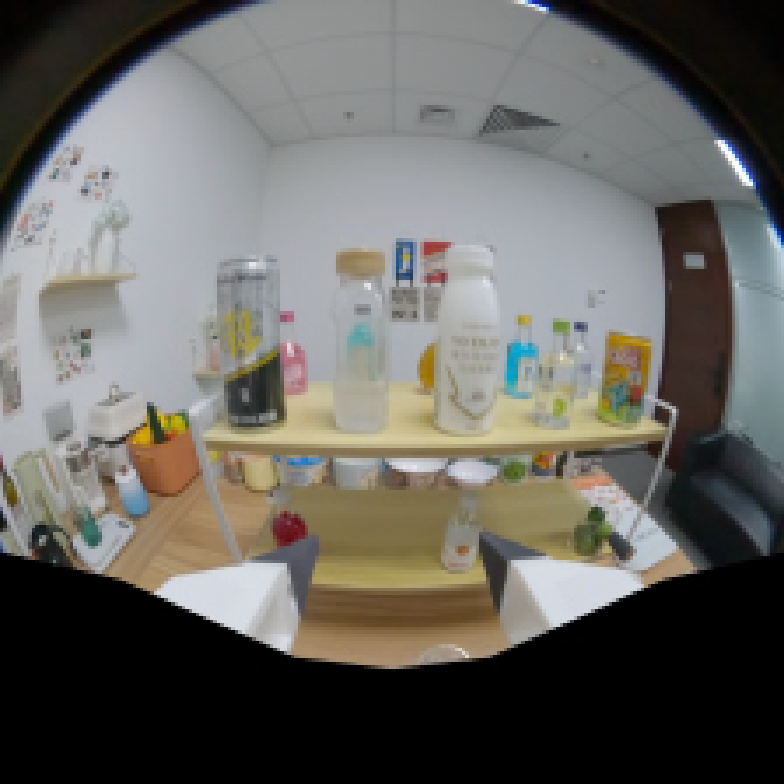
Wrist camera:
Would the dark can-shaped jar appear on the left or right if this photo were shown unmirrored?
Left.

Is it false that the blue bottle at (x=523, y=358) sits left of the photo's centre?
Yes.

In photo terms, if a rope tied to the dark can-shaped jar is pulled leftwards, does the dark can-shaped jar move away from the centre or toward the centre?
Away from the centre.

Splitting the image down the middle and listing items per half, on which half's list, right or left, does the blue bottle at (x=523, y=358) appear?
Right.

